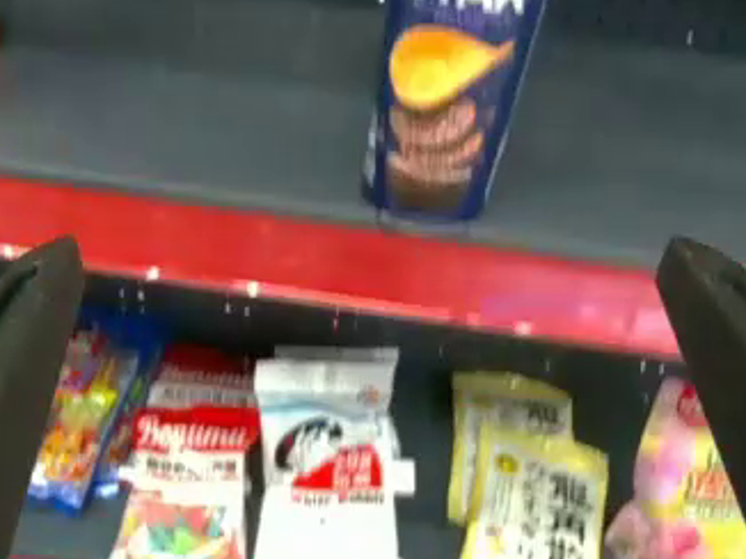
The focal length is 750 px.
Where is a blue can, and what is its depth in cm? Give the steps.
Position in the image: (470, 35)
Opposite edges: (386, 29), (530, 54)
Apparent span = √((530 − 386)² + (54 − 29)²) = 146 px
True span ≈ 6.3 cm
Distance from the camera = focal length × true span ÷ apparent span = 750 × 6.3 ÷ 146 = 32.4 cm
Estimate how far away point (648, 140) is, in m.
0.483
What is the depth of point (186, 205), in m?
0.378
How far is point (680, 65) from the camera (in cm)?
57.8
